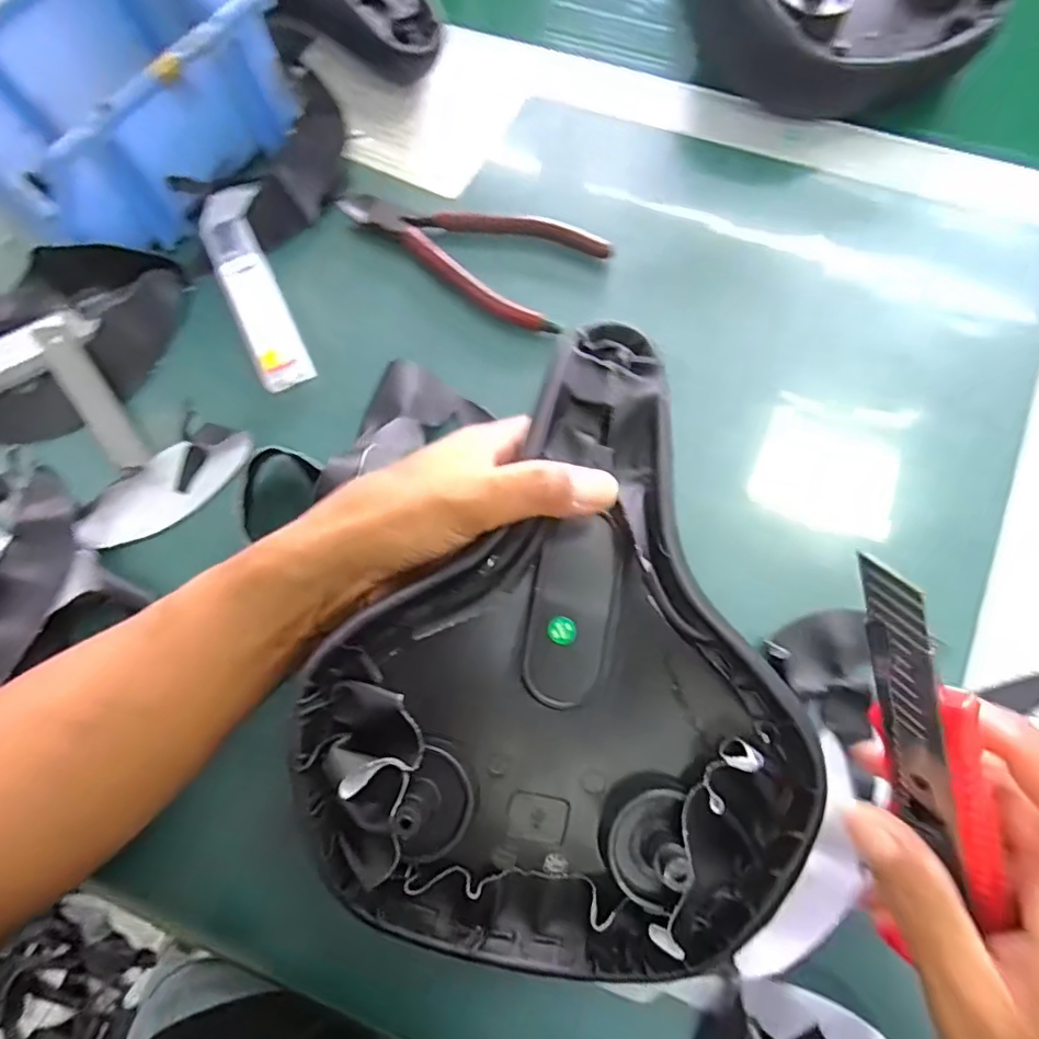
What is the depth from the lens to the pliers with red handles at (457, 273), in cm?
36.0
